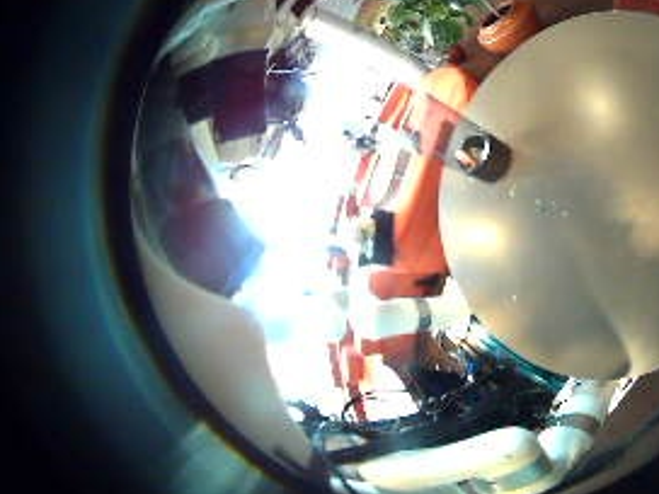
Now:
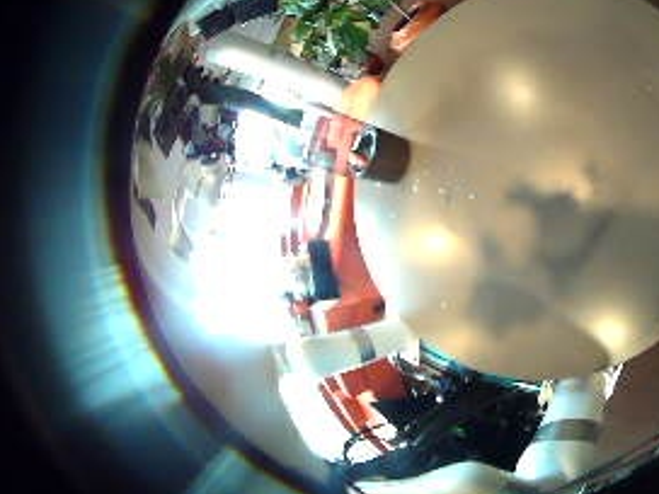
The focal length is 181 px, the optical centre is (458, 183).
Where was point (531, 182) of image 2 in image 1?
[617, 216]
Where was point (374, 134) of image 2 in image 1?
[487, 140]
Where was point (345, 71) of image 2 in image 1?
[425, 56]
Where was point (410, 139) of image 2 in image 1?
[512, 147]
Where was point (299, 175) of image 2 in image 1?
[368, 145]
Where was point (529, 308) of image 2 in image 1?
[586, 316]
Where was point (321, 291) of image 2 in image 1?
[376, 256]
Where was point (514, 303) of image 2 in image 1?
[576, 309]
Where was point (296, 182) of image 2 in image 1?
[365, 151]
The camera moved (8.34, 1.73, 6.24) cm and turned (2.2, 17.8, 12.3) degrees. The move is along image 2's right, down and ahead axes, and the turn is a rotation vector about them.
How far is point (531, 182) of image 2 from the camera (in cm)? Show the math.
Match in image 1: (617, 216)
Lens distortion: too large to triangulate
Depth by eye ≈ 23.6 cm
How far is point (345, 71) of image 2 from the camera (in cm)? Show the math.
Match in image 1: (425, 56)
Lens distortion: too large to triangulate
Depth by eye ≈ 281.2 cm
